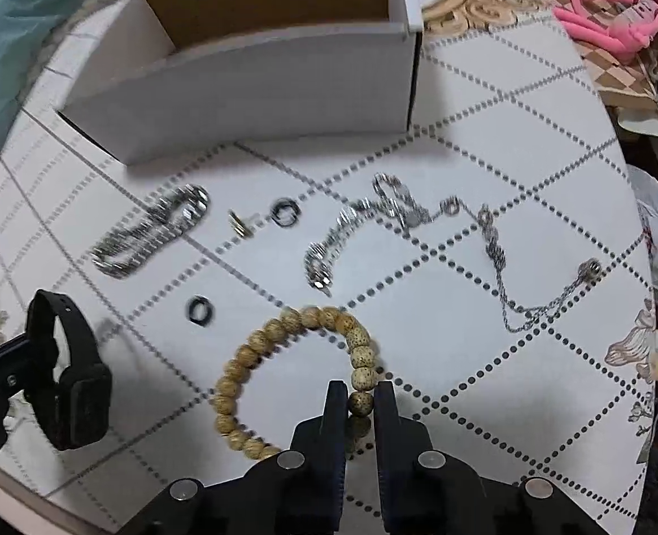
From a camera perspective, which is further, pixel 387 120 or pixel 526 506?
pixel 387 120

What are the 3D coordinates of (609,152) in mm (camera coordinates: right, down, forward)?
(167, -77, 153)

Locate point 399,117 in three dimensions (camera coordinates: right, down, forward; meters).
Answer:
(0.033, -0.074, 0.158)

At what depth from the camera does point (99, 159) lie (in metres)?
0.201

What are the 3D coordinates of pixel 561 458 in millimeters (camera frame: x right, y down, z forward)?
(108, 88, 118)

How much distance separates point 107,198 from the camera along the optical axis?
18.9 cm

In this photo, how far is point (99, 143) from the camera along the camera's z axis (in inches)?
6.57

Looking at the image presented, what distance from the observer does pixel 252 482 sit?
63 millimetres

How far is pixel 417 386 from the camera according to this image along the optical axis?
138 millimetres

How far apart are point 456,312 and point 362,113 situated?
0.340ft

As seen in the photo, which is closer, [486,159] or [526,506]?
[526,506]

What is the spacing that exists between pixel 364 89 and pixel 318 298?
0.096 metres

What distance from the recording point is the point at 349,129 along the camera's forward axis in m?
0.172

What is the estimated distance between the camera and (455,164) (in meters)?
0.162

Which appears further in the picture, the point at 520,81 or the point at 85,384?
the point at 520,81

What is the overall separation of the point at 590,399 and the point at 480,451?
0.062m

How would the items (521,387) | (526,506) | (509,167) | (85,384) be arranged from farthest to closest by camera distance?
(509,167)
(521,387)
(85,384)
(526,506)

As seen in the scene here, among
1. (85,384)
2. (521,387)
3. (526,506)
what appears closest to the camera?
(526,506)

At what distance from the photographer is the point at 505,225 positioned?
151mm

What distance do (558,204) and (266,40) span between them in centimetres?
15.6

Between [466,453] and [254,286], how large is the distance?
12.2cm

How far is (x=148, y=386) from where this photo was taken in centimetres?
15.4

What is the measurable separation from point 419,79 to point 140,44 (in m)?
0.189
